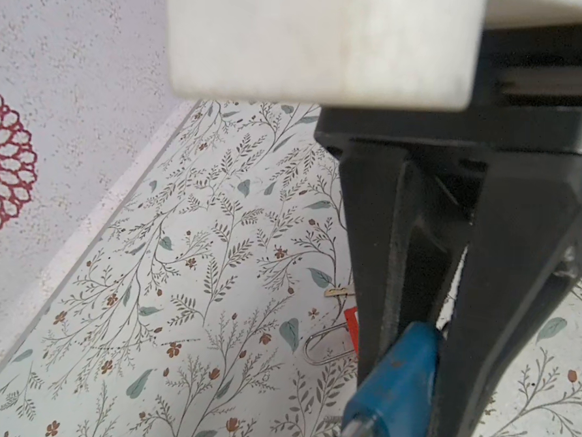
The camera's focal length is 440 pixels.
Please tell me the depth of point (163, 238) as seen from the camera. I need it in m. Reply in plain English. Answer: Roughly 0.557 meters.
Please tell me the depth of point (511, 426) as seen from the camera. I need it in m. Reply in plain English. Answer: Roughly 0.276 meters.
Please tell me the depth of point (157, 222) as seen from the camera. I need it in m. Reply in plain English. Answer: Roughly 0.586 meters.
Please tell me the depth of point (448, 27) as seen from the camera. I need it in m. Reply in plain English. Answer: Roughly 0.052 meters.
Please tell me the depth of point (149, 377) as seen from the camera. I need it in m. Reply in plain English. Answer: Roughly 0.413 meters.
Please tell me the depth of point (98, 362) as seen from the camera. I need it in m. Reply in plain English. Answer: Roughly 0.452 meters.
From the camera, how far is point (366, 153)? I need it in m. Reply in plain English. Answer: 0.120 meters, roughly.
